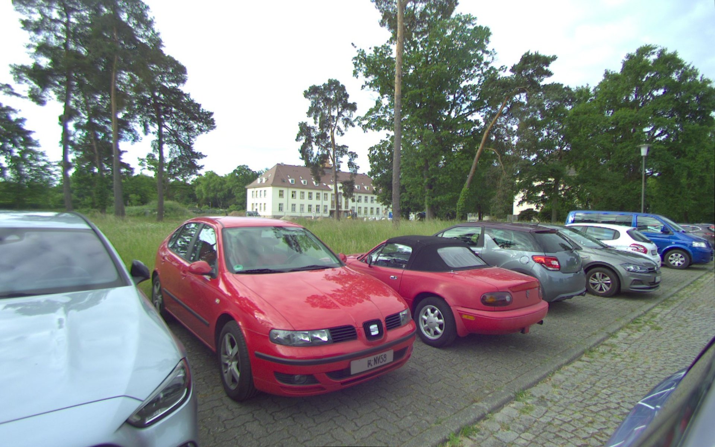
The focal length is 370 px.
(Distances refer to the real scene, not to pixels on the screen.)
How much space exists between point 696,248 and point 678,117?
57902 millimetres

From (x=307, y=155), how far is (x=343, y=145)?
19.6ft

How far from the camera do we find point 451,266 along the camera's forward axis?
459 cm

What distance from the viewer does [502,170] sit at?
42422mm

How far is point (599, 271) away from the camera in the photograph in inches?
310

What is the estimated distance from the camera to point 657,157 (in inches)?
1929

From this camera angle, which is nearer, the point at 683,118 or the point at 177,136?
the point at 177,136

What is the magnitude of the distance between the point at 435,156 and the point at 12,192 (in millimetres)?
84784

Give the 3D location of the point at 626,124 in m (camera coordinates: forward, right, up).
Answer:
(55.63, 41.25, 13.77)

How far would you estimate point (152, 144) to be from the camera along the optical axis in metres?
38.9

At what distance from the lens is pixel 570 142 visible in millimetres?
51042

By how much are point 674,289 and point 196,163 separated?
1746 inches

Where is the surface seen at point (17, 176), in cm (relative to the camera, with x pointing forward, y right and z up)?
(7563, -6866, 835)

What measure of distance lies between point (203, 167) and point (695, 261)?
43.9m

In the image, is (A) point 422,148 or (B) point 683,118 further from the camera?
(B) point 683,118

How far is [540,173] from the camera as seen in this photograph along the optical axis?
51.6 m

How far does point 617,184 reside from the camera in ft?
181

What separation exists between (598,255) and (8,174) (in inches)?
4017

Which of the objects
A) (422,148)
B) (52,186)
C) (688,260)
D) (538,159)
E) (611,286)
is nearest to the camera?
(611,286)

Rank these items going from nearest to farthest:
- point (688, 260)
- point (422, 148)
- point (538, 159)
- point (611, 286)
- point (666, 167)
point (611, 286)
point (688, 260)
point (422, 148)
point (538, 159)
point (666, 167)

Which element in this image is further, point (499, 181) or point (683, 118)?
point (683, 118)

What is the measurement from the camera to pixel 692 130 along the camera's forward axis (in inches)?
2042

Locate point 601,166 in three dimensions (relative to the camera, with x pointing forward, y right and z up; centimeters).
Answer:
(5848, 3935, 805)
